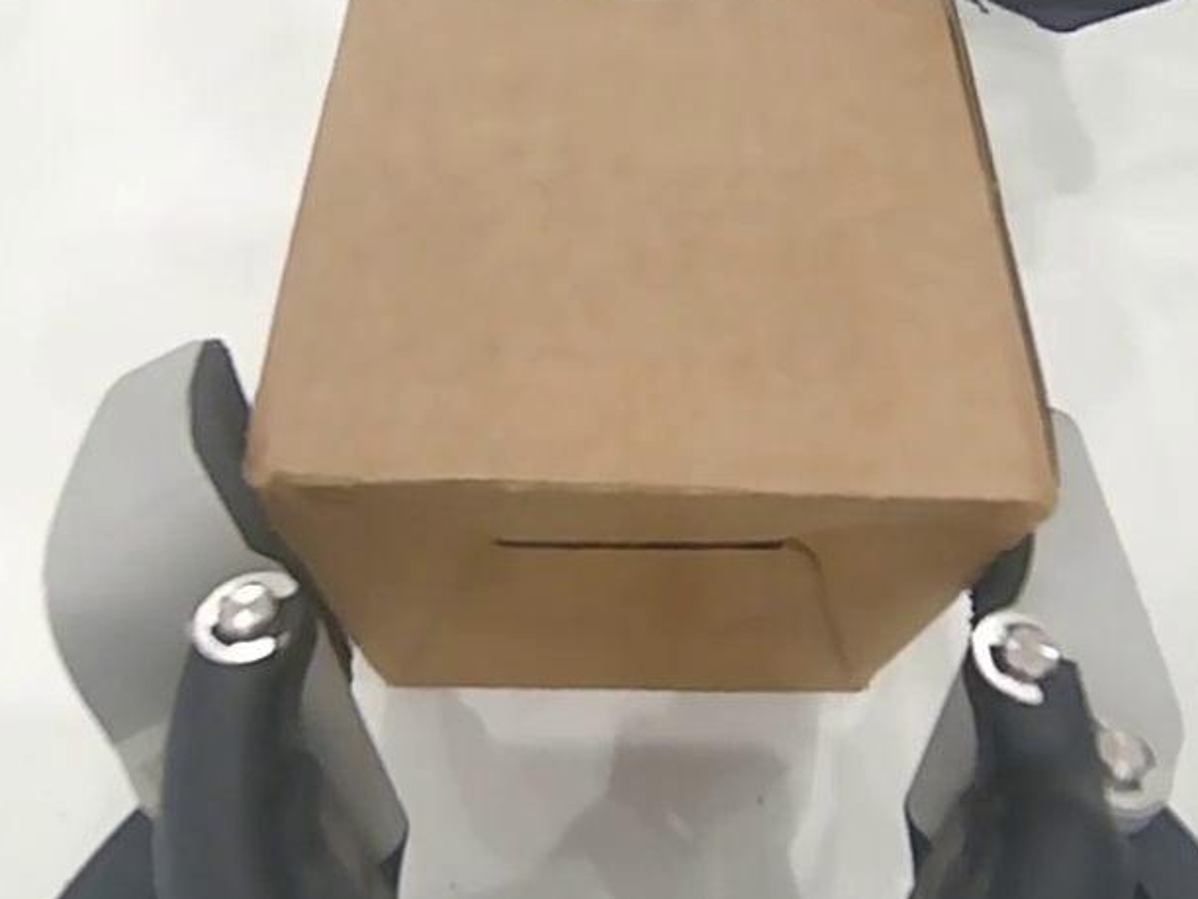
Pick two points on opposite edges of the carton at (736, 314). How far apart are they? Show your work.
True size ≈ 7.9 cm
Edge pixels: (275, 308), (1026, 319)
Size in the image = √((1026 − 275)² + (319 − 308)²) = 751 px
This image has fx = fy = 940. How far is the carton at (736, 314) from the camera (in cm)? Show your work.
Depth = focal length × true size / size in the image = 940 × 7.9 / 751 = 9.9 cm
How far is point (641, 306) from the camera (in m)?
0.098
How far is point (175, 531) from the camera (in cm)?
9.1
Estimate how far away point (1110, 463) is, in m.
0.187
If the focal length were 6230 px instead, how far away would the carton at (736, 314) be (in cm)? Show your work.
Depth = focal length × true size / size in the image = 6230 × 7.9 / 751 = 65.5 cm
